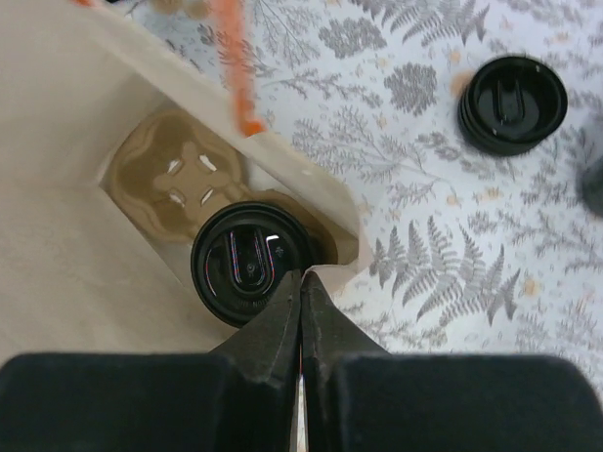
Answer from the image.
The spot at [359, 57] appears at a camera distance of 0.465 m.
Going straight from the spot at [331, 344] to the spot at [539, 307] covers 0.377 m.
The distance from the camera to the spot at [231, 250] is 0.276 m.
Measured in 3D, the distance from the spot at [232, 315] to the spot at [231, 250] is 0.042 m.
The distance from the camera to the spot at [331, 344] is 0.084 m.
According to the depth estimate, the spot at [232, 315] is 0.273 m from the camera.
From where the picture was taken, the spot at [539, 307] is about 0.388 m away.
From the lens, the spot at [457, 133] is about 0.436 m away.
